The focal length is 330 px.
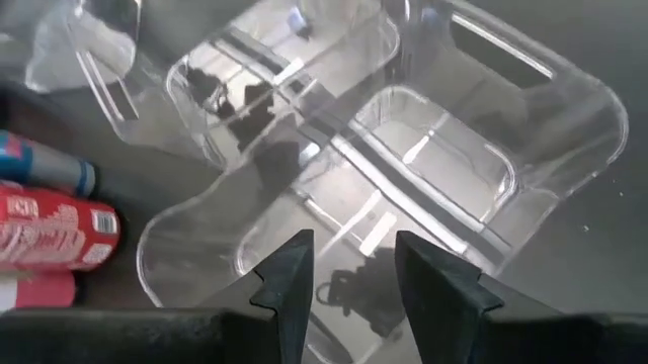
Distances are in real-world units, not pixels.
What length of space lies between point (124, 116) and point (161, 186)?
9.9 cm

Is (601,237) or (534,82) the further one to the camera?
(601,237)

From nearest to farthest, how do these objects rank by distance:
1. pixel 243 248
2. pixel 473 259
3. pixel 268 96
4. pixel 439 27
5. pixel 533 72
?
1. pixel 533 72
2. pixel 439 27
3. pixel 473 259
4. pixel 243 248
5. pixel 268 96

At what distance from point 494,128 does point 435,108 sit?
5.3 cm

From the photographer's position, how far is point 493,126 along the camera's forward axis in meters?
0.267

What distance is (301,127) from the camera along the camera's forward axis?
31.3 cm

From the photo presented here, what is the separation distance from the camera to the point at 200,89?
0.346 meters

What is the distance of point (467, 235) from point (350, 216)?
0.313ft

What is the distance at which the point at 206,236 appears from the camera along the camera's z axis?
301 millimetres

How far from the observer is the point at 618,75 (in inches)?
10.70

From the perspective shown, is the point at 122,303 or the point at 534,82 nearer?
the point at 534,82

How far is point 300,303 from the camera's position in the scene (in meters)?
0.077

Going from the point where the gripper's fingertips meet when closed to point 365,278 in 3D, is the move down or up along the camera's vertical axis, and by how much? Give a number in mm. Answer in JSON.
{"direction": "down", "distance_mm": 60}

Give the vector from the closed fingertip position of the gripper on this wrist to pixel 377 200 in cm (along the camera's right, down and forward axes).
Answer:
(3.5, -0.4, 17.4)

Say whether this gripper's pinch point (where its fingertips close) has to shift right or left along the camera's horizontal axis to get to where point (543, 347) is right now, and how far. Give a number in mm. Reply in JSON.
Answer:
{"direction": "right", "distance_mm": 20}

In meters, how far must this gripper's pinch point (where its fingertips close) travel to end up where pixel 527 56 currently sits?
0.165

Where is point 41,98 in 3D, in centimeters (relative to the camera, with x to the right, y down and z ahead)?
(-33.7, -10.1, 38.5)

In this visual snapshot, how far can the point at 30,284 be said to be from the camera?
0.879 feet

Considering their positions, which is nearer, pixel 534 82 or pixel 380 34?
pixel 534 82

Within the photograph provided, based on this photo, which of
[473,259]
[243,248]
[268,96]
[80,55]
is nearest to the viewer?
[473,259]

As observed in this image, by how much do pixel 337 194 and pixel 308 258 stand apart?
0.205 m

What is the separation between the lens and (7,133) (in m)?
0.265

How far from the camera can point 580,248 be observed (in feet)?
0.804

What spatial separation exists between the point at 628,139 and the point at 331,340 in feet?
0.937

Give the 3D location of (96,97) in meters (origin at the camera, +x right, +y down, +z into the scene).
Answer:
(-0.260, -0.098, 0.370)

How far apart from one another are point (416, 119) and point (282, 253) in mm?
242

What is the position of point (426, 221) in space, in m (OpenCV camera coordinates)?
(0.085, 0.032, 0.271)
